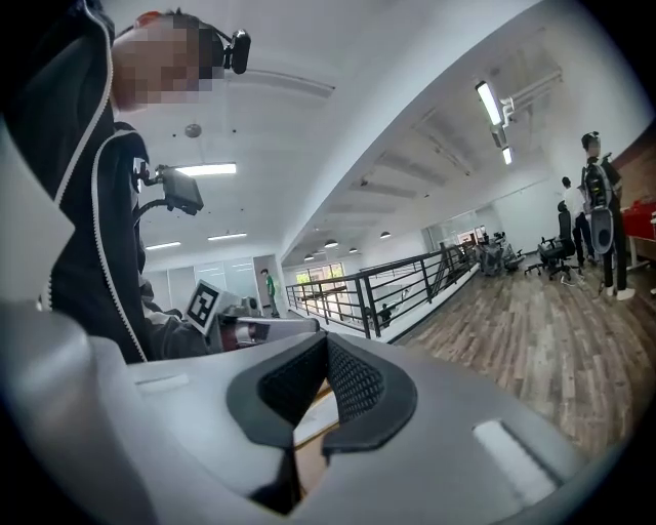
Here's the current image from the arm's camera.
**Question:** What's the z-distance of the point at x=327, y=393 from the camera? Measure in feet.
**Answer:** 1.4 feet

**Question:** the depth at the point at x=264, y=142? Measure in feet.
**Answer:** 7.8 feet

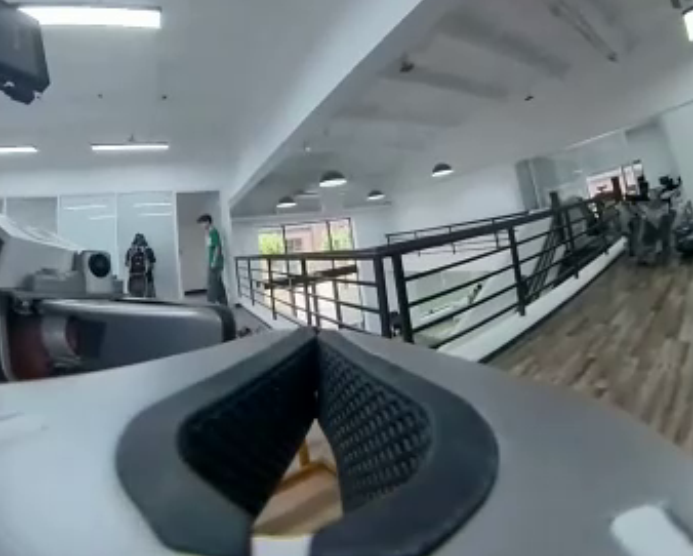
**Question:** What's the z-distance of the point at x=406, y=42 from the camera? Measure in feet.
**Answer:** 4.6 feet

**Question:** the depth at the point at x=78, y=95? Measure in feet.
**Answer:** 10.5 feet

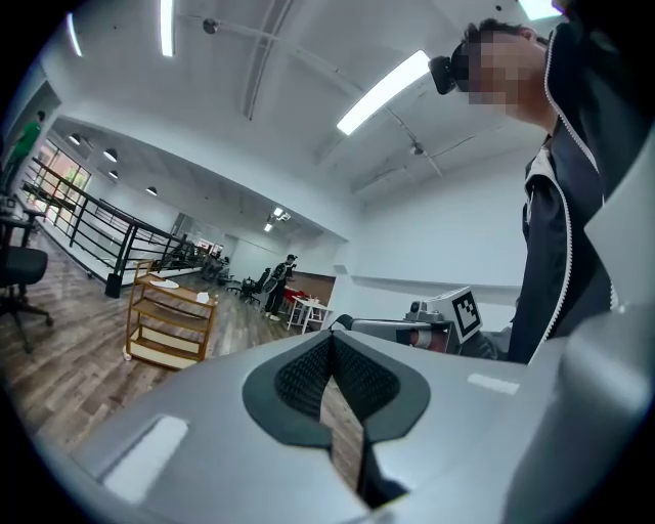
**Question:** What's the z-distance of the point at x=436, y=238 from the camera? Measure in feet.
**Answer:** 5.7 feet

**Question:** the depth at the point at x=298, y=193? Measure in feet.
**Answer:** 8.2 feet

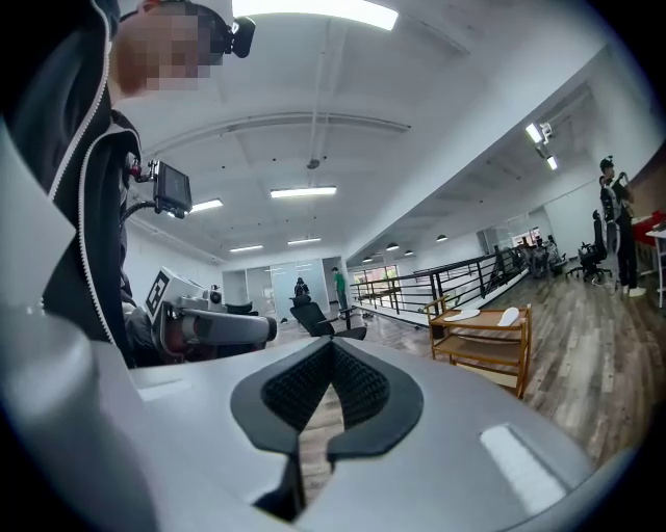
**Question:** What's the z-distance of the point at x=253, y=134 from the camera? Measure in feet.
**Answer:** 6.7 feet

**Question:** the depth at the point at x=331, y=189? Measure in feet.
**Answer:** 9.1 feet

